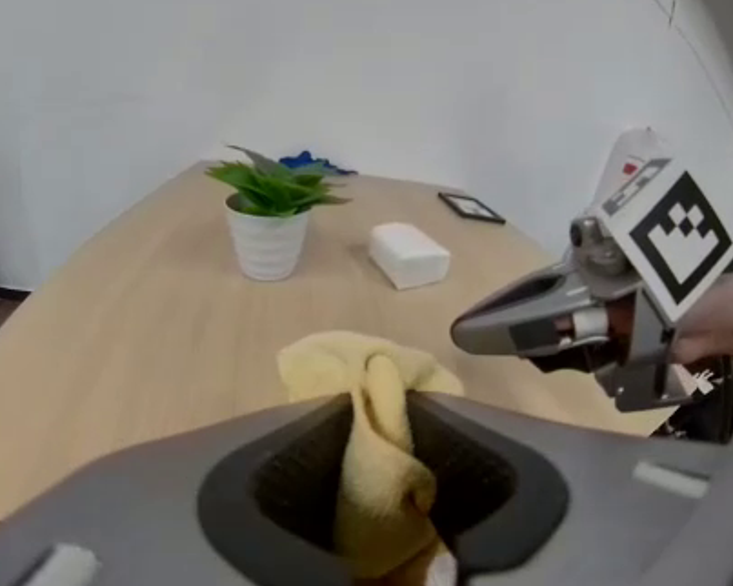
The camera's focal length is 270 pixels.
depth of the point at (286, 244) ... 31.9 centimetres
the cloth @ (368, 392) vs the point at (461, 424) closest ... the point at (461, 424)
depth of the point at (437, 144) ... 91.9 centimetres
